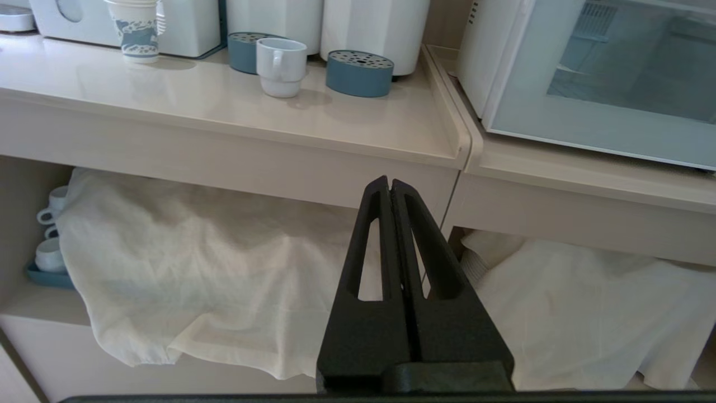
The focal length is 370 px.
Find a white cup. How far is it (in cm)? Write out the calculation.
Position in the image: (282, 54)
Edges: (257, 68), (306, 68)
Apparent size = 306 - 257 = 49 px
Real size ≈ 7.2 cm
Depth = focal length * real size / apparent size = 370 * 7.2 / 49 = 54.4 cm
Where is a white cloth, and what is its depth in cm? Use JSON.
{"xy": [205, 265], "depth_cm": 73.1}
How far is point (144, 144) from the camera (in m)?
0.486
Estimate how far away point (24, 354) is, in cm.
79.9
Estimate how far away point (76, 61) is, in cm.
57.0
